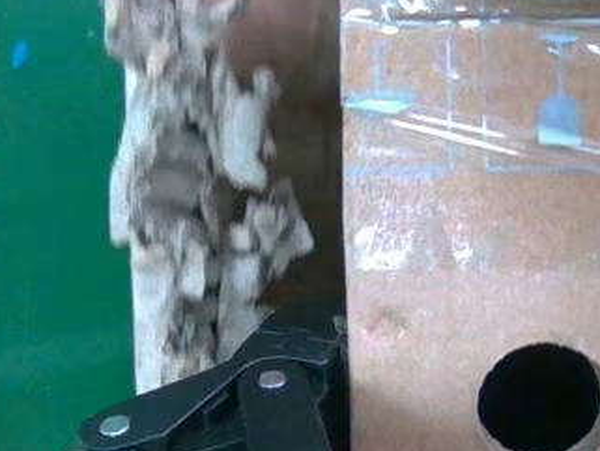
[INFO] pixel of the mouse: not in this picture
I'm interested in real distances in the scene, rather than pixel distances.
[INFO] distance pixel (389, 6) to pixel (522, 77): 2.4 cm
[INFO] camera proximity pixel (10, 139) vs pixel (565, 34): pixel (565, 34)
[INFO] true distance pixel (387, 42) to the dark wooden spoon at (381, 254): not in this picture
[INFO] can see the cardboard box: true
